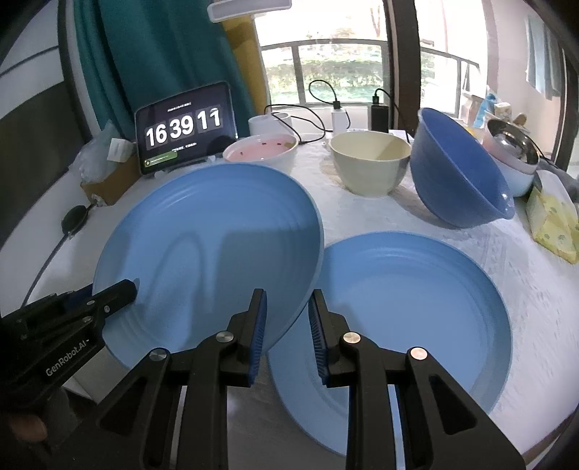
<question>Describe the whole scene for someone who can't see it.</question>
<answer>A black gripper holds a big blue bowl tilted on its side above a pale surface, with another large blue bowl lying beside it. Behind them are more bowls, a dark screen showing the time, and some black cables. A bright window and a teal curtain are in the background.</answer>
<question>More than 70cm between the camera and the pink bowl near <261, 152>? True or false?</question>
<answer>false</answer>
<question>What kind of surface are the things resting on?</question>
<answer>They are resting on a pale, speckled tabletop or counter.</answer>
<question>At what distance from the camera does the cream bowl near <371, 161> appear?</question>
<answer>Its depth is about 23.7cm.</answer>
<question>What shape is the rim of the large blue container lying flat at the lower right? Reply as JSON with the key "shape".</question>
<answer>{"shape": "round"}</answer>
